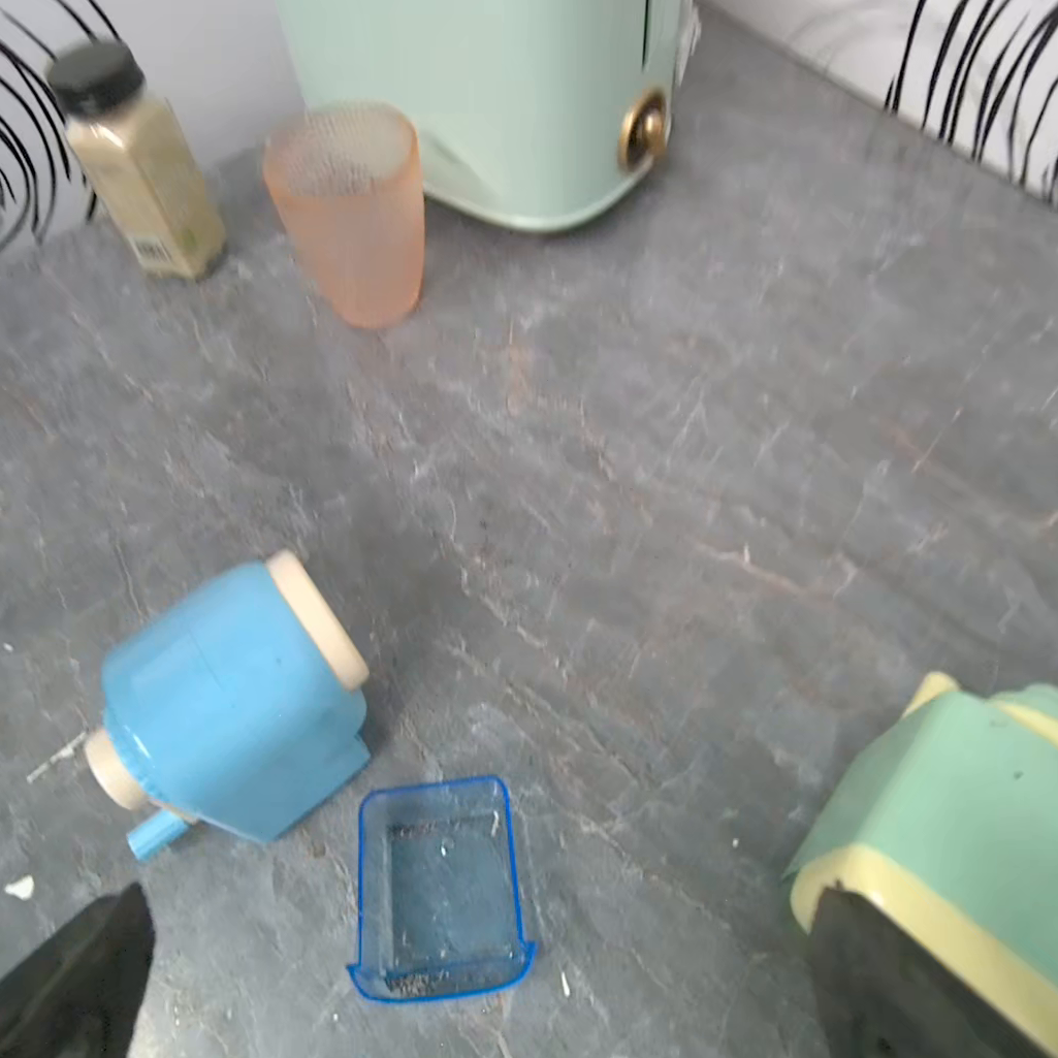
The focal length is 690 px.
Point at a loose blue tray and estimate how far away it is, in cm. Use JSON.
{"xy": [440, 887], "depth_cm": 24.0}
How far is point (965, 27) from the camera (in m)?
0.400
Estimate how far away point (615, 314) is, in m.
0.364
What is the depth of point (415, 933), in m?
0.234
